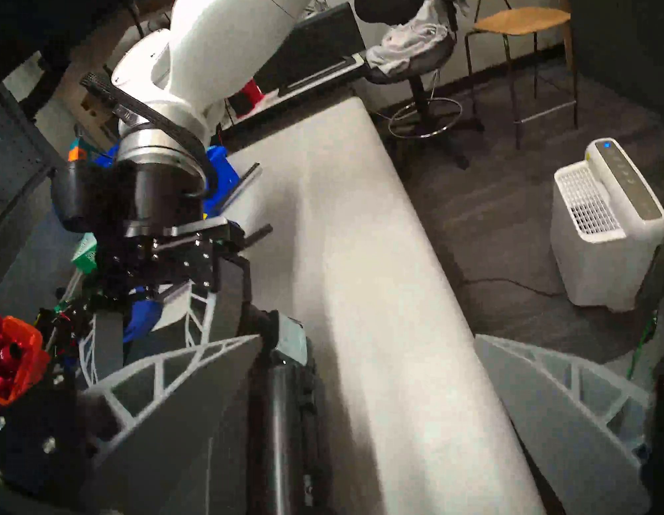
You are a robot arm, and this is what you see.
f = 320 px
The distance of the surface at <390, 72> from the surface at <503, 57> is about one hundred thirty-nine centimetres.
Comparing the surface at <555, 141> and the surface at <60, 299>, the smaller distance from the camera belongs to the surface at <60, 299>.
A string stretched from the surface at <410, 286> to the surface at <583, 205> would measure eighty-six centimetres.
